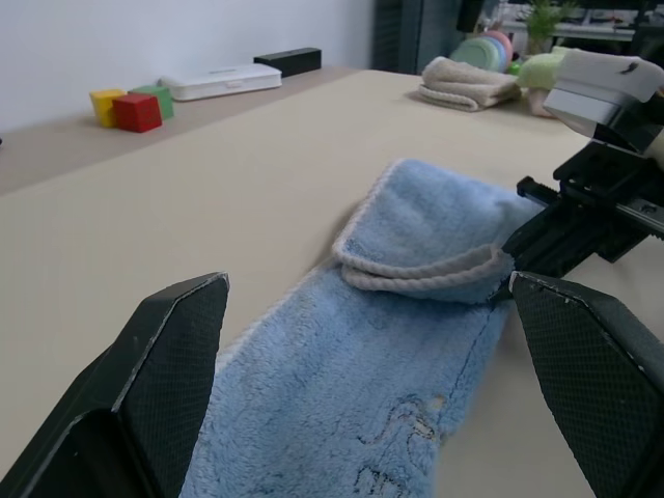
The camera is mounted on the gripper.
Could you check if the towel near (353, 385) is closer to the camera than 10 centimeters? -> No.
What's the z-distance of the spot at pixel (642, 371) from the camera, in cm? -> 6.0 centimeters.
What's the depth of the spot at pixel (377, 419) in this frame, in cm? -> 16.9 centimeters.
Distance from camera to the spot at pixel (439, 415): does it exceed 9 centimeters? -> Yes.
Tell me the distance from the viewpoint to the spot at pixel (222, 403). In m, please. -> 0.175 meters.
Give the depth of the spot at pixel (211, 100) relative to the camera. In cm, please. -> 64.9 centimeters.
